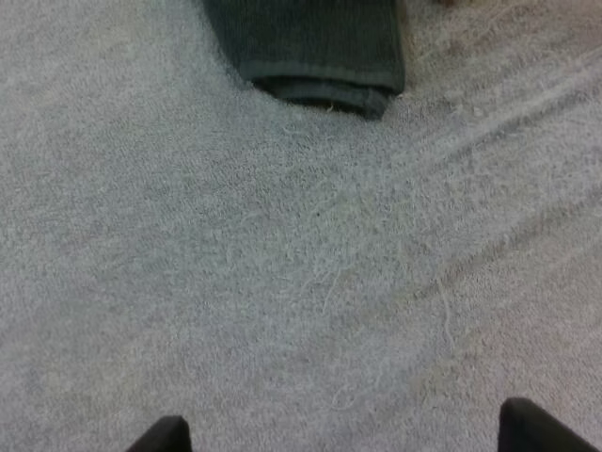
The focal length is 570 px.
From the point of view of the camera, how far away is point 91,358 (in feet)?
1.042

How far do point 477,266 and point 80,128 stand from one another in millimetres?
267

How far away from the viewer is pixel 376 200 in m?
0.375

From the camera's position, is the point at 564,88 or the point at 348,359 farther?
the point at 564,88

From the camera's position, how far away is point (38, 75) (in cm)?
37.5

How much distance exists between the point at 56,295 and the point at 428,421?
22.3 cm

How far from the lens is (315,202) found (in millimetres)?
369

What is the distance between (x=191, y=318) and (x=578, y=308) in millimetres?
241

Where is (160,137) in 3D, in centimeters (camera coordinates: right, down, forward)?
(-9.8, -6.2, 37.1)

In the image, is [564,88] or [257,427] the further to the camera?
[564,88]

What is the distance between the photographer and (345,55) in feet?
1.304

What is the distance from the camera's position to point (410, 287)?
0.356 meters

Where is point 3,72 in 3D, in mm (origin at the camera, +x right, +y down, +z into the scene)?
(-200, -105, 373)

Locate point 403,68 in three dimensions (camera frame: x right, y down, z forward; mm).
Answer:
(65, -119, 410)

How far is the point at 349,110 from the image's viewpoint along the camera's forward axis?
1.303 feet

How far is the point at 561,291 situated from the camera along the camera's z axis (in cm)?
36.9

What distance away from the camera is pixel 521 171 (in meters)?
0.397

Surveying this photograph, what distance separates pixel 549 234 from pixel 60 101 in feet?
1.082

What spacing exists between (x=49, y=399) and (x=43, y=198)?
118mm

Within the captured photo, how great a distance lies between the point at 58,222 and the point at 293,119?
0.161m
